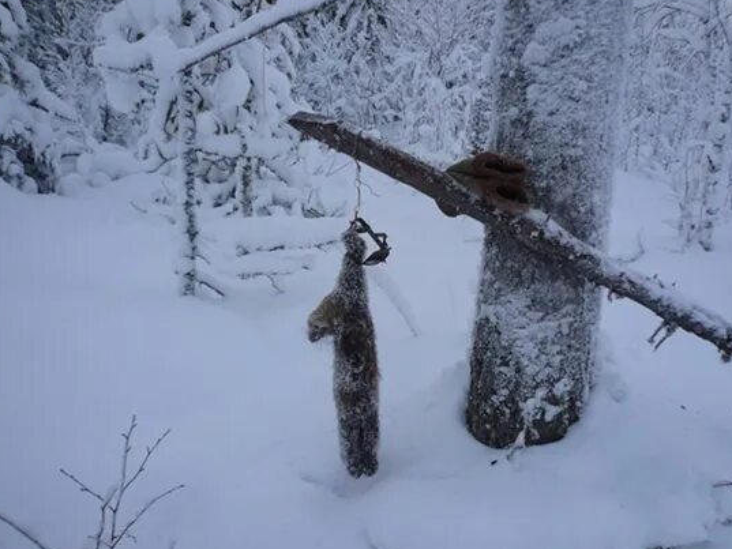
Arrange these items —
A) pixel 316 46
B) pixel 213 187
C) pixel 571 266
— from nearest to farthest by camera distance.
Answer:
pixel 571 266, pixel 213 187, pixel 316 46

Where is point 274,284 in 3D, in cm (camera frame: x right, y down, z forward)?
(-122, 13, 675)

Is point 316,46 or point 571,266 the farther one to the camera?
point 316,46

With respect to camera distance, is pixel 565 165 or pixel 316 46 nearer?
pixel 565 165

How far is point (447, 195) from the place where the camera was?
2.36 meters

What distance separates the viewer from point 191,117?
236 inches

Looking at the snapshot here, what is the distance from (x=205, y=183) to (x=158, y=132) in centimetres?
283

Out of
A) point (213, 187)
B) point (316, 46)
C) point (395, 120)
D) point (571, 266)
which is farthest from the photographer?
point (395, 120)

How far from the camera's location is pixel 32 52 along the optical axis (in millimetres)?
14111

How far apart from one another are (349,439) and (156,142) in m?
5.63

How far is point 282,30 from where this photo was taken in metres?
8.33

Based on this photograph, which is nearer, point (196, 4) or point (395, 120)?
point (196, 4)

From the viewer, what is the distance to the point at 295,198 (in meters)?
9.26

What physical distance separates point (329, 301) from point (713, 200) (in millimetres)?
11364

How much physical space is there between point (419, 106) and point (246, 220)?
14322mm

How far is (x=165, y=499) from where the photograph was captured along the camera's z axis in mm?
2599

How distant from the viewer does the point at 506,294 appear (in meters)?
2.52

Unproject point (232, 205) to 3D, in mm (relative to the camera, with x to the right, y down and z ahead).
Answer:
(-2326, -1205, 8792)

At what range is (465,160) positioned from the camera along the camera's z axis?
2374 millimetres

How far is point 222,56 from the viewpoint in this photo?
6345 mm

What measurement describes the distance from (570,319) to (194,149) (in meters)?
5.08

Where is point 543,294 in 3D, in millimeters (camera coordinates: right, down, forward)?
(853, 100, 2462)

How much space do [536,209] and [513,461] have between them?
1239mm
